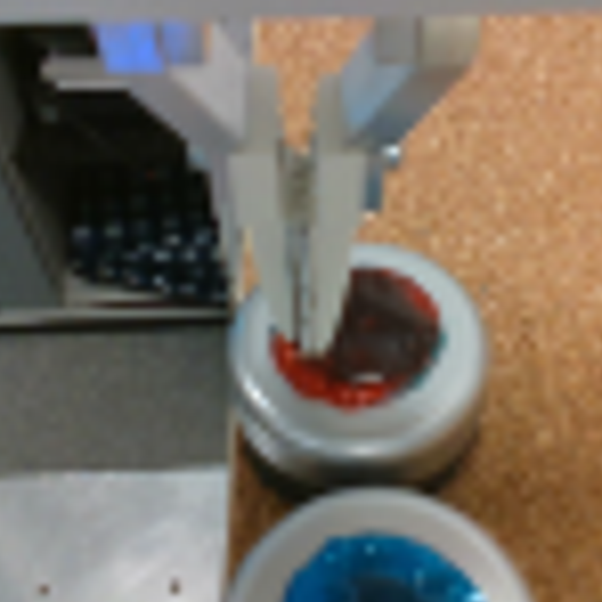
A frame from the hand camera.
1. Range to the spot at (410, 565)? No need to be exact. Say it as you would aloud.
Eighteen centimetres.
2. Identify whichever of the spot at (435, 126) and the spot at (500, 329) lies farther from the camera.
The spot at (435, 126).
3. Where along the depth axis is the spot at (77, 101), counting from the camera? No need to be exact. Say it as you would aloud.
One hundred fifty-nine centimetres.
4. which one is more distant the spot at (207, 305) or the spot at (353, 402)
The spot at (207, 305).
